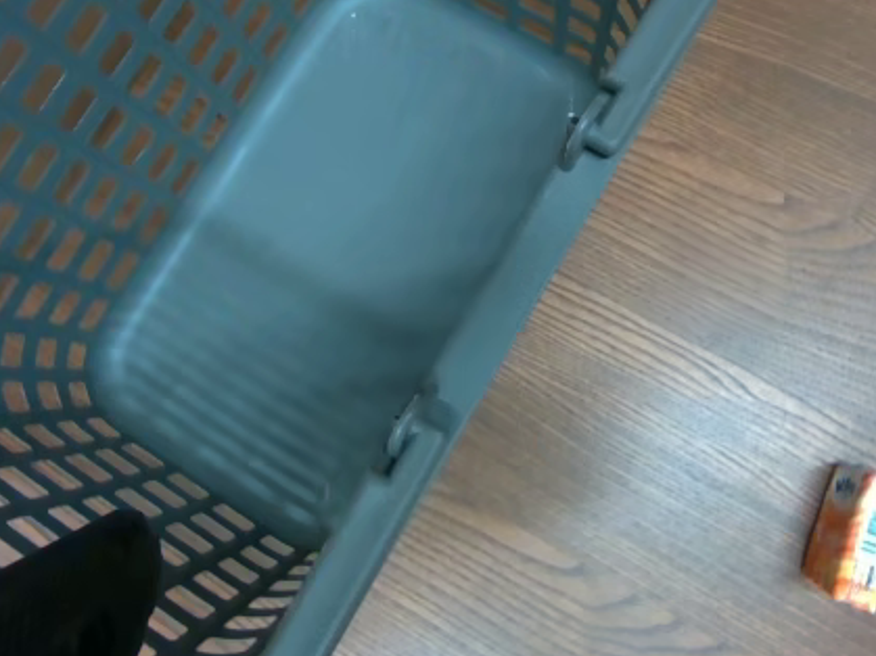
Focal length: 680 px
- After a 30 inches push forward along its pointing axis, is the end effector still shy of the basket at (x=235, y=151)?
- No.
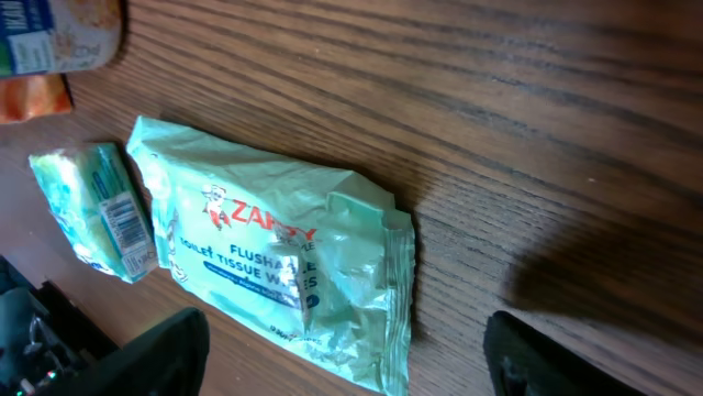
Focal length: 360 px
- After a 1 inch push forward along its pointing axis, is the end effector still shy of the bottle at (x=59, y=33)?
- Yes.
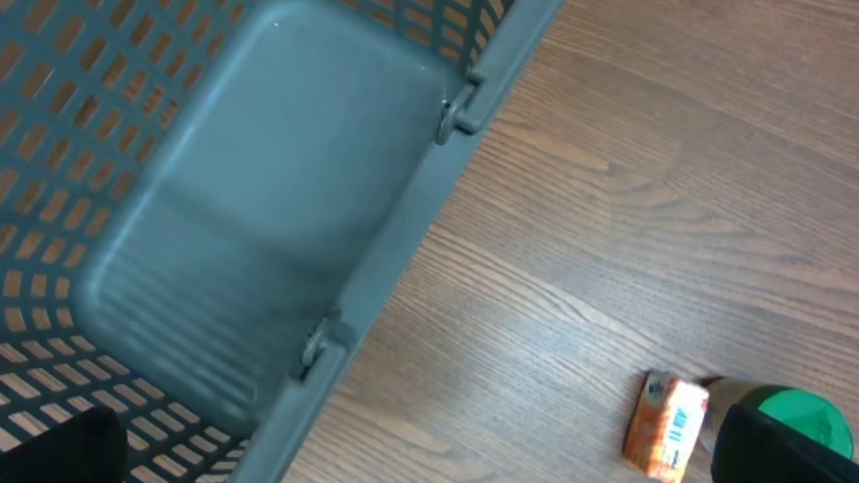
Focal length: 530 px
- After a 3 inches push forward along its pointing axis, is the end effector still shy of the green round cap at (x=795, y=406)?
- Yes.
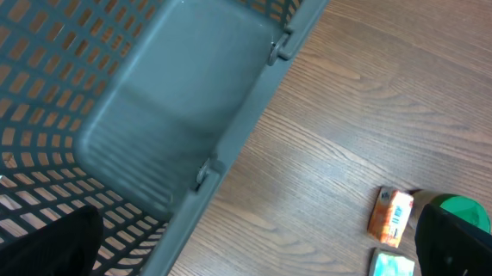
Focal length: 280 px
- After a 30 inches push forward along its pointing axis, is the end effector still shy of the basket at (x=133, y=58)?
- No.
